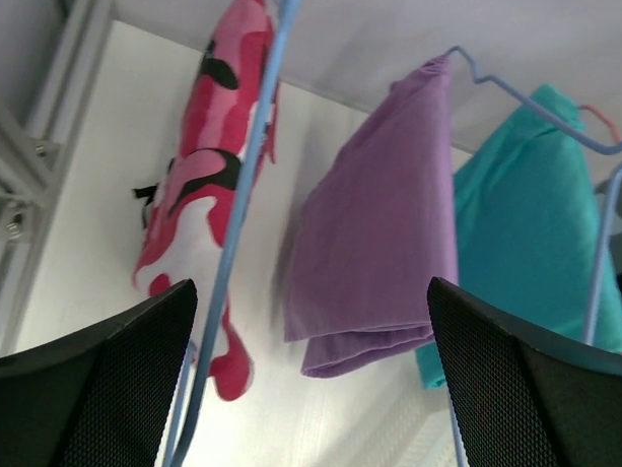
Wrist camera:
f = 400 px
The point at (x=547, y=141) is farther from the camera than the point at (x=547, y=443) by 330 millimetres.
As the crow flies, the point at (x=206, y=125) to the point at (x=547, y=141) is 347 millimetres.
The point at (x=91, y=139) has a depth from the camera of 502 millimetres.
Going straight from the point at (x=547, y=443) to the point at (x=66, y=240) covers 513 millimetres.
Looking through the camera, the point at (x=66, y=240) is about 463 millimetres away.
